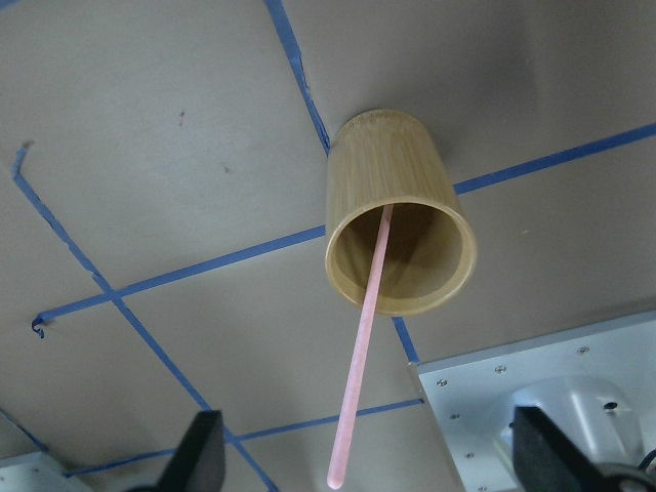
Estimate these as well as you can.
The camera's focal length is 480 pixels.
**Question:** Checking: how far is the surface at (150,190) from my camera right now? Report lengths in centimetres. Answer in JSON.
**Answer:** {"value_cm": 38.4}

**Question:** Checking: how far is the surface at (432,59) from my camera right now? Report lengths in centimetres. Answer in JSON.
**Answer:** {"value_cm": 32.2}

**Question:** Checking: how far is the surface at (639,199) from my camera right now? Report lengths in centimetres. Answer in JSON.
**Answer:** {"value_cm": 37.9}

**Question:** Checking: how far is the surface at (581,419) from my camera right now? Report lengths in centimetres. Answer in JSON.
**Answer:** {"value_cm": 46.7}

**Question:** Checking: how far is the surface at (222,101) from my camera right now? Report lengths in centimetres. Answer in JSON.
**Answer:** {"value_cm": 34.1}

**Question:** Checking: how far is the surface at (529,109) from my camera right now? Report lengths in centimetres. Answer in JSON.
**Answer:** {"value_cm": 34.0}

